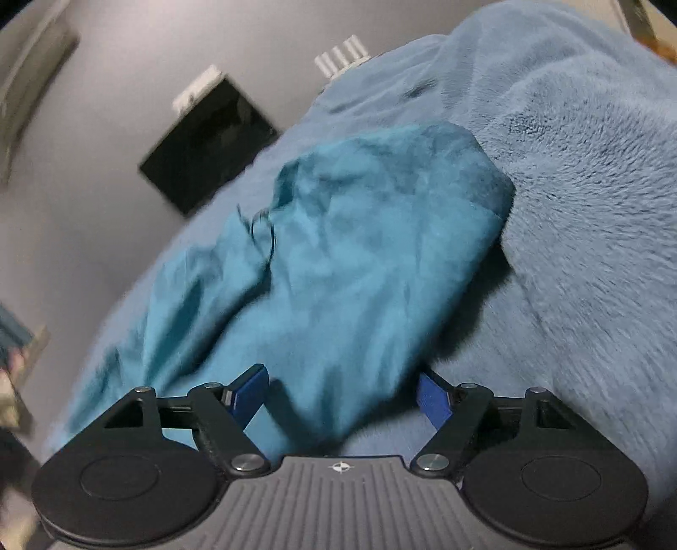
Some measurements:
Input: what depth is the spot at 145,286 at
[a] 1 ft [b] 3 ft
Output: b
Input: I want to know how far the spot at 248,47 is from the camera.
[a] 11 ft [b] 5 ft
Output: b
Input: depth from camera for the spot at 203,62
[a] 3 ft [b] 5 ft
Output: b
